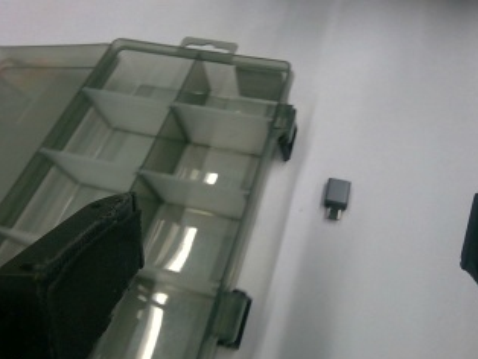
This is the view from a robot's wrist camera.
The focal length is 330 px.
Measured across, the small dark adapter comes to fifteen millimetres.
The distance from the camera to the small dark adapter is two hundred nine millimetres.
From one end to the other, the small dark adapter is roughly twenty-five millimetres.
